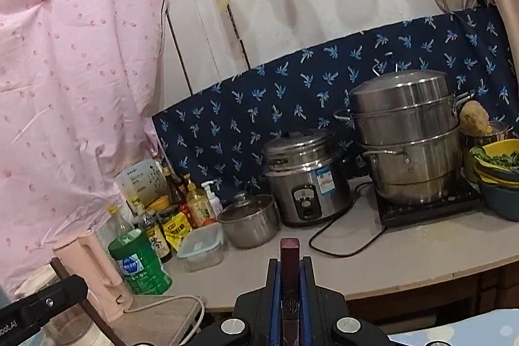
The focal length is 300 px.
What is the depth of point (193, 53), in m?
1.12
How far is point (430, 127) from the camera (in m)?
0.63
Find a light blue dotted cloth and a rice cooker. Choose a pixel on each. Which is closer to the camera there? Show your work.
Light blue dotted cloth: at (503, 343), depth ≈ 34.0 cm
Rice cooker: at (303, 164), depth ≈ 82.8 cm
Compare the depths: 34.0 < 82.8
Closer: light blue dotted cloth
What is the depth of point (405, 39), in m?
0.86
